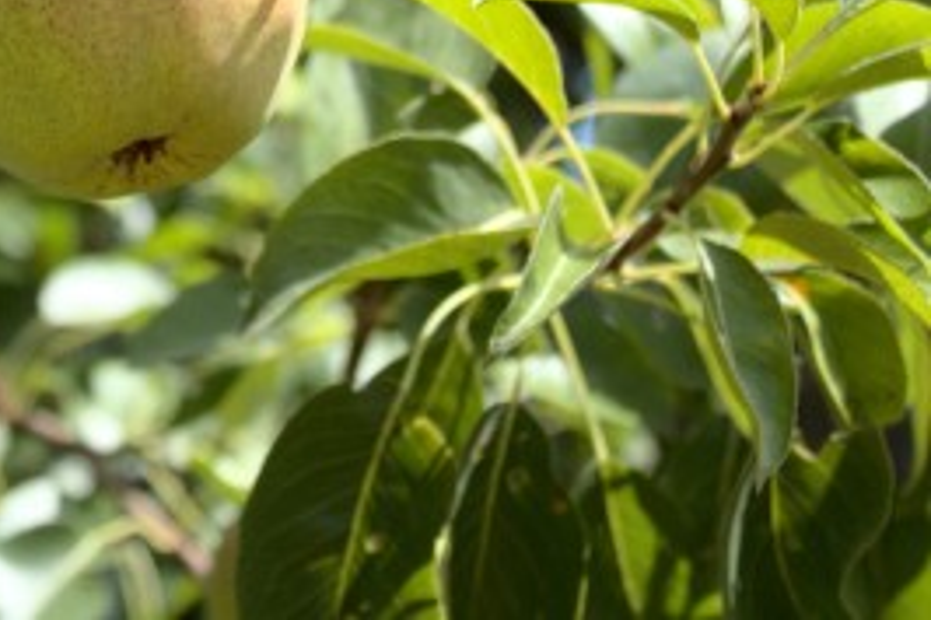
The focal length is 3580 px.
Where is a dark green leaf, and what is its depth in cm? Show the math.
Pixel: (386, 222)
Edge pixels: (253, 274), (502, 180)
Size in the image = sqrt((502 - 253)^2 + (274 - 180)^2) = 266 px
Physical size ≈ 4.9 cm
Distance from the camera = focal length * physical size / size in the image = 3580 * 4.9 / 266 = 65.9 cm
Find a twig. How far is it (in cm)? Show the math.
Pixel: (694, 176)
Edge pixels: (614, 271), (764, 85)
Size in the image = sqrt((764 - 614)^2 + (271 - 85)^2) = 239 px
Physical size ≈ 4.3 cm
Distance from the camera = focal length * physical size / size in the image = 3580 * 4.3 / 239 = 64.4 cm
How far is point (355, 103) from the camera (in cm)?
77.9
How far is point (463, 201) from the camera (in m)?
0.665
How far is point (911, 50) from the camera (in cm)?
61.4
